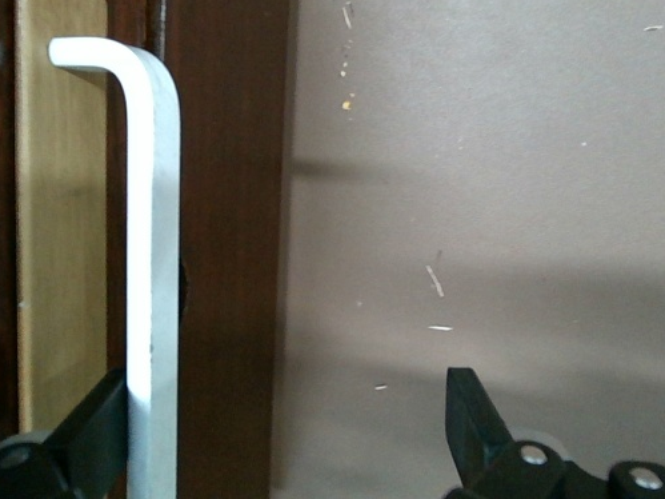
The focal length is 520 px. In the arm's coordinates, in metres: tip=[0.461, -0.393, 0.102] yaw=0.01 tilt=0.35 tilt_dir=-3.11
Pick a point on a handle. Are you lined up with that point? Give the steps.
Handle: pixel (147, 84)
Spot straight below the gripper: (382, 283)
Error right in the picture ≈ -0.020 m
Error up in the picture ≈ 0.091 m
Picture right, in the arm's axes = (cos(yaw), sin(yaw)) = (cos(0.01), sin(0.01)) = (1.000, 0.010)
Picture up, in the arm's axes = (-sin(yaw), cos(yaw)) = (-0.010, 1.000)
Move = error right * picture right + error up * picture up = -0.020 * (1.000, 0.010) + 0.091 * (-0.010, 1.000) = (-0.021, 0.091) m
New position = tip + move = (0.461, -0.393) + (-0.021, 0.091) = (0.440, -0.302) m
Distance to move = sqrt((-0.021)^2 + 0.091^2) = 0.093 m
Lined up (within 0.02 m)? 0.093 >= 0.02, so no
